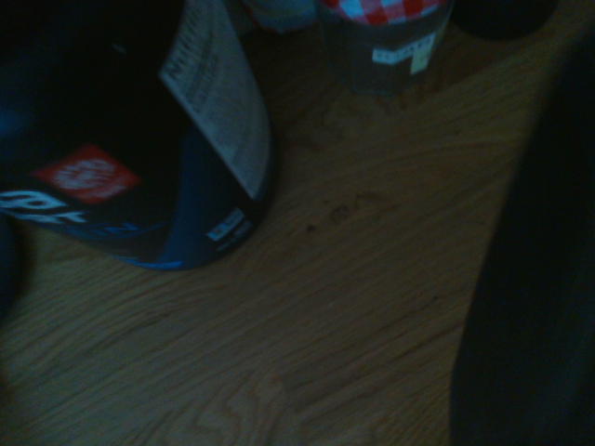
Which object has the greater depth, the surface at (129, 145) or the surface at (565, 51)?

The surface at (565, 51)

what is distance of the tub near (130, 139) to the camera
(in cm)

18.0 centimeters

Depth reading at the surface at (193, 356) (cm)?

29.6 centimeters

